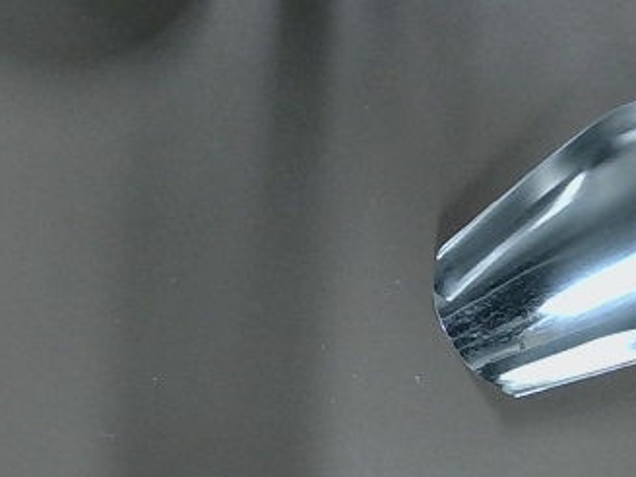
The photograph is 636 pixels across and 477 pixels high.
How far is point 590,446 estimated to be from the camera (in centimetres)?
36.8

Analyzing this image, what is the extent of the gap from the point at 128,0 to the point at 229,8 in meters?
0.044

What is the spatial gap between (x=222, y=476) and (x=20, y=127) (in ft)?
0.576

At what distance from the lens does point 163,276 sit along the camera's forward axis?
39.6 centimetres

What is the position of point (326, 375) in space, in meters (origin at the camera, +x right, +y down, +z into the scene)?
(0.004, 0.059, 0.384)

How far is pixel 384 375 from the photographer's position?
15.00 inches

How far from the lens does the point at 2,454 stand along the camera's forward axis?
1.305 ft

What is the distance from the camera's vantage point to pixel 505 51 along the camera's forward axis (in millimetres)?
387

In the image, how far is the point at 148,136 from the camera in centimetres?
40.2

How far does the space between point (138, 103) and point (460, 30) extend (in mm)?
143

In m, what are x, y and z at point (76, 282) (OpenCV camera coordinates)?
(-0.104, 0.019, 0.400)

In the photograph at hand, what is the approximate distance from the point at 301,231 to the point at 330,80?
6.7cm

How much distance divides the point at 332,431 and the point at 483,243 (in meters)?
0.104

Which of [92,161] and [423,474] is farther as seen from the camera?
[92,161]

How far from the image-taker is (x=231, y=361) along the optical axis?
0.389 metres

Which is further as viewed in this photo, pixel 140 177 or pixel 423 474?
pixel 140 177

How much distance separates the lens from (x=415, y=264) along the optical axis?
1.261ft

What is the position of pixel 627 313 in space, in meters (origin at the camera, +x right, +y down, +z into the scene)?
(0.125, 0.030, 0.352)

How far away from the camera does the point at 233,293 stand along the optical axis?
15.43 inches

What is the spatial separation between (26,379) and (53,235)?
6.3 cm

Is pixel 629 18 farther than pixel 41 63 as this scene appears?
No
